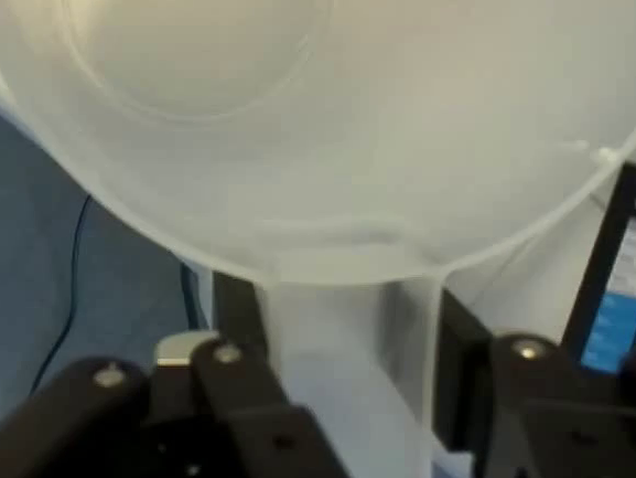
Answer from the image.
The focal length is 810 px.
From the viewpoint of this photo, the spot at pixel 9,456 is 9.7 cm away.
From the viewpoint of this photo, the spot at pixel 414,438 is 15.2 cm away.
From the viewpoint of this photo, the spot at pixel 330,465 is 9.5 cm away.
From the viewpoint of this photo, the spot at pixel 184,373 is 12.8 cm away.
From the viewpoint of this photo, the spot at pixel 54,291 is 128.2 cm away.
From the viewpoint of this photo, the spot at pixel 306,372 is 14.4 cm away.
